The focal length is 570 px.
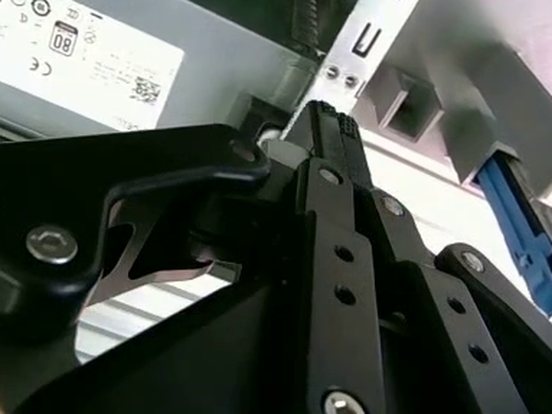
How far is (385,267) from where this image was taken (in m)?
0.11

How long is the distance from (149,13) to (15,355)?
0.15 meters

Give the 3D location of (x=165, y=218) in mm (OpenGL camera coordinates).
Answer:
(-20, -2, -105)

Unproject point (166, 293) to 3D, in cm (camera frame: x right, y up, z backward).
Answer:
(-9.2, -7.2, -48.5)

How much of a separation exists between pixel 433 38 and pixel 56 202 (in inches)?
12.51

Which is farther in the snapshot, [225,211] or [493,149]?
[493,149]

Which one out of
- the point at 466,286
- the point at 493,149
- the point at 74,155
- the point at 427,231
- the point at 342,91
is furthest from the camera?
the point at 427,231

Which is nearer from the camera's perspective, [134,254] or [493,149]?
[134,254]

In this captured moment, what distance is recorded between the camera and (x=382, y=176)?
0.42m

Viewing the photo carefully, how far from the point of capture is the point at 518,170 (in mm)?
341

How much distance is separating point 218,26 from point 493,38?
220 mm

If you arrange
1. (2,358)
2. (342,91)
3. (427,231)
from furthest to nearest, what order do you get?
(427,231) → (342,91) → (2,358)

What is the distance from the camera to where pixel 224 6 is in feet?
0.68

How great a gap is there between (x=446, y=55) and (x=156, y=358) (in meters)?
0.33

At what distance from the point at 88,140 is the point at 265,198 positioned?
0.116 ft

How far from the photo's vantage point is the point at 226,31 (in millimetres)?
200

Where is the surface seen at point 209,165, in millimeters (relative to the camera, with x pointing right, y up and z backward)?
(-12, 8, -105)

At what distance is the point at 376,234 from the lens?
11.5cm

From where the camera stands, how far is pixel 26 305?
0.07 meters

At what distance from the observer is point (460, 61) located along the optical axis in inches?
14.11

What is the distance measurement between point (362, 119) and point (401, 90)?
0.189 ft

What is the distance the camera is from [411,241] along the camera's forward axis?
115 mm
